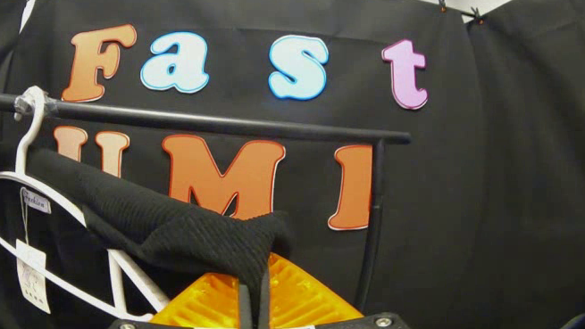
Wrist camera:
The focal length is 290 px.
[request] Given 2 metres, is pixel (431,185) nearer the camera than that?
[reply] Yes.
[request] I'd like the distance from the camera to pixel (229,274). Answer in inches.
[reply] 4.6
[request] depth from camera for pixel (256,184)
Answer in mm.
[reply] 837
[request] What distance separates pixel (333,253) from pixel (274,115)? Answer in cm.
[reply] 54.3
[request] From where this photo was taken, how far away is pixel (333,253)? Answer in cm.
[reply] 89.5
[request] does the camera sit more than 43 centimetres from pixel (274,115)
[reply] Yes.
